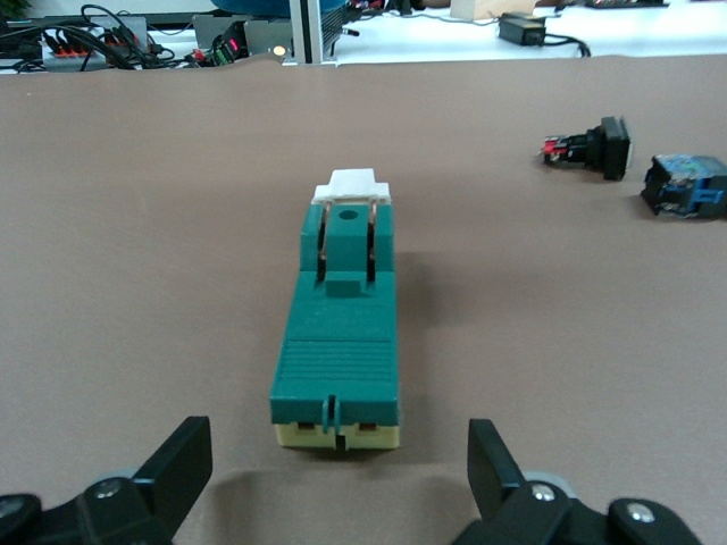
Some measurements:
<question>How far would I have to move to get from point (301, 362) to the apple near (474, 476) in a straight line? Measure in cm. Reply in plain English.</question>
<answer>There isn't an apple in this view.</answer>
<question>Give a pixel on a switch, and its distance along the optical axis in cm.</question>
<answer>(339, 330), 16.8 centimetres</answer>
